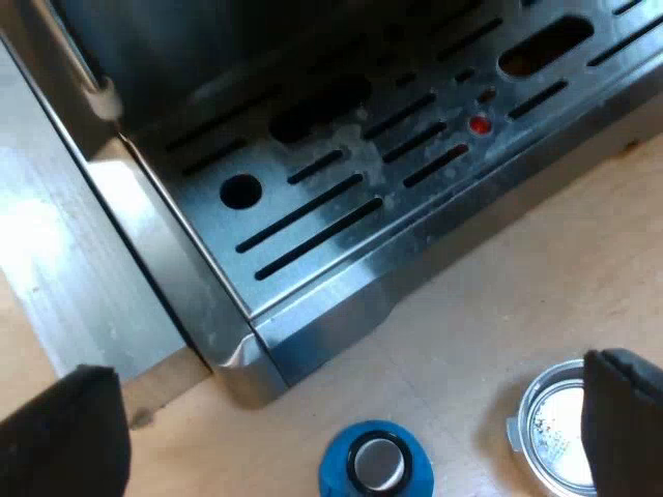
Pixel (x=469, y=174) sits 29 centimetres from the camera.
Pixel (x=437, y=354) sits 31 centimetres from the camera.
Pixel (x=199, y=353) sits 27 centimetres from the camera.
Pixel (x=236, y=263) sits 27 centimetres from the camera.
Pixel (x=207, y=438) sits 30 centimetres from the camera.
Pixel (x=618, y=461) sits 11 centimetres from the camera.
